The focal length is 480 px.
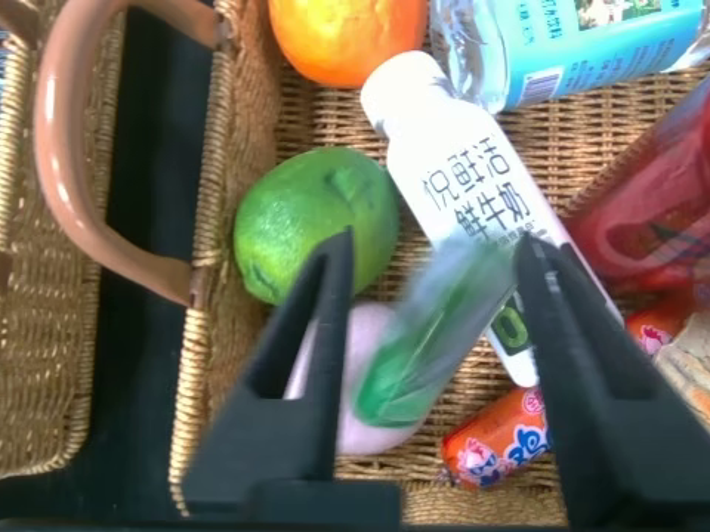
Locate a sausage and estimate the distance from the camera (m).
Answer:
[499, 441], 0.197 m

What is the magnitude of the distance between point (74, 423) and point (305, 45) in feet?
0.717

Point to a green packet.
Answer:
(425,348)

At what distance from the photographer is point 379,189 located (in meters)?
0.205

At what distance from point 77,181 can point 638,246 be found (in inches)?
6.96

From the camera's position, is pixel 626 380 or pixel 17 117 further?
pixel 17 117

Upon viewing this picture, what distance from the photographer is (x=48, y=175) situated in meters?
0.149

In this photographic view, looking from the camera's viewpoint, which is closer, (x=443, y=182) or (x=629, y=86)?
(x=443, y=182)

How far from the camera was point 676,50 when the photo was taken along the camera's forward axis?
20.3 cm

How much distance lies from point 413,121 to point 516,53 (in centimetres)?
5.3

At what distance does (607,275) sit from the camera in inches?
7.29

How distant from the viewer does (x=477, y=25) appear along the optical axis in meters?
0.203

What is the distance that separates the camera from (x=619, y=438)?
0.065m

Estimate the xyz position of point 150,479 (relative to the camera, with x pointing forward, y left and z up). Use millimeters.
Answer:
(254, 104, -110)

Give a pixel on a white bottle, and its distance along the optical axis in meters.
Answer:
(469,186), 0.188 meters

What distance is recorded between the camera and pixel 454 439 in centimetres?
20.6

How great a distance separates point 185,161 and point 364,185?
13.0 centimetres

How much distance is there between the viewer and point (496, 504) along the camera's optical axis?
200 millimetres

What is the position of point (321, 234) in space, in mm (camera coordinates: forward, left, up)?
(189, 12, 12)

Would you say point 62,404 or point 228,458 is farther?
point 62,404
